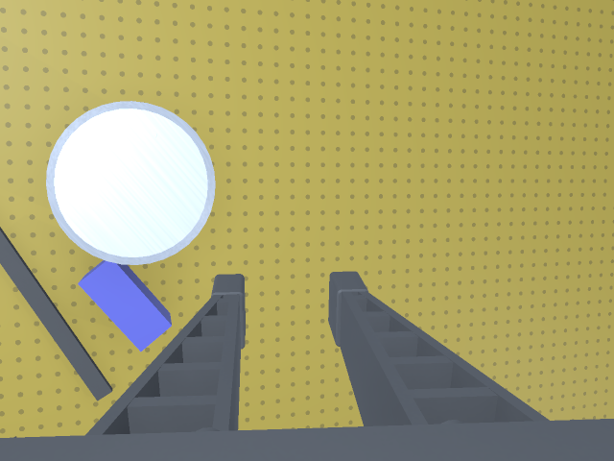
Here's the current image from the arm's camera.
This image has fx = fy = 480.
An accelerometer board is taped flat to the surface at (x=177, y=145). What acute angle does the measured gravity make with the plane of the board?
90°

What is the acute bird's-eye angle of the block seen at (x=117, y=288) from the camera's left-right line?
52°

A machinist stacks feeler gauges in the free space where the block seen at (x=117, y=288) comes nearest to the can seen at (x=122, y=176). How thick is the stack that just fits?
0.8 cm

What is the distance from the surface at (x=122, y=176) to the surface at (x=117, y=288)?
10.1 cm

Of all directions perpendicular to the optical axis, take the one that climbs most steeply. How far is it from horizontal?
18°

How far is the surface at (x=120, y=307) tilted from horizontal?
0°

